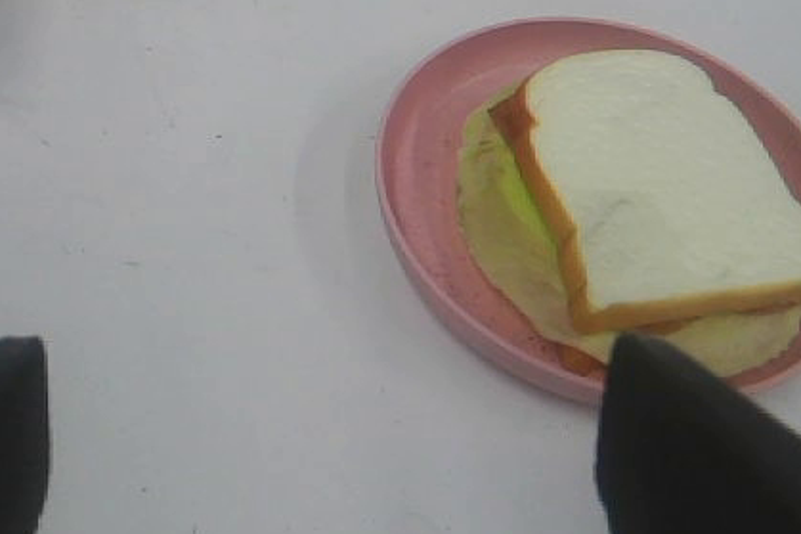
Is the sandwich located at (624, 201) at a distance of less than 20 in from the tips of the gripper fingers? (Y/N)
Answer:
Y
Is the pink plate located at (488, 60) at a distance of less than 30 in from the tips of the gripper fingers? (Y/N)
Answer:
Y
